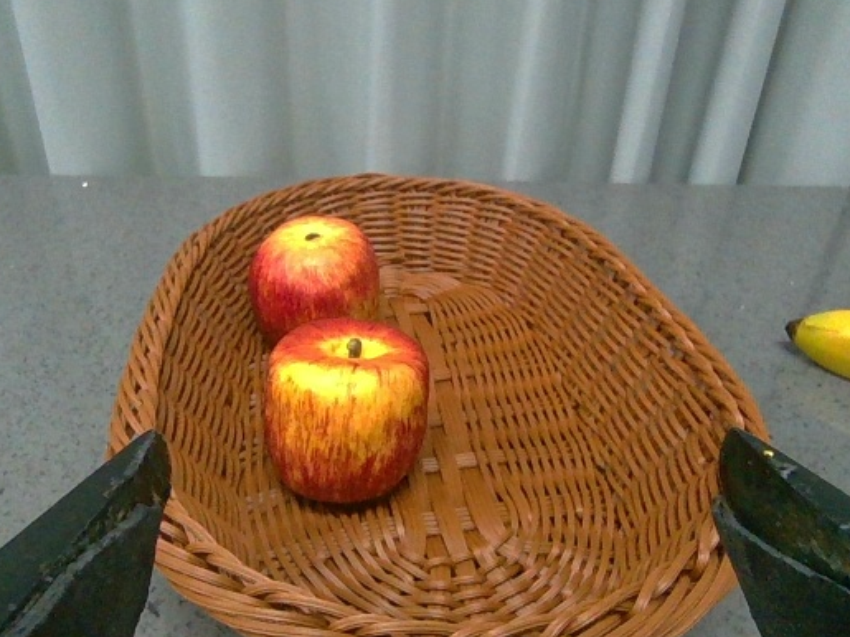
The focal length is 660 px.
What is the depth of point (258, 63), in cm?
62.6
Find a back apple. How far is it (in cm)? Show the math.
Pixel: (314, 271)
Endpoints: (249, 288), (376, 255)
Apparent span = √((376 − 249)² + (288 − 255)²) = 131 px
True span ≈ 6.9 cm
Distance from the camera = focal length × true span / apparent span = 660 × 6.9 / 131 = 34.8 cm
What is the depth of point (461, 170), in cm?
68.9
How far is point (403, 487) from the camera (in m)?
0.28
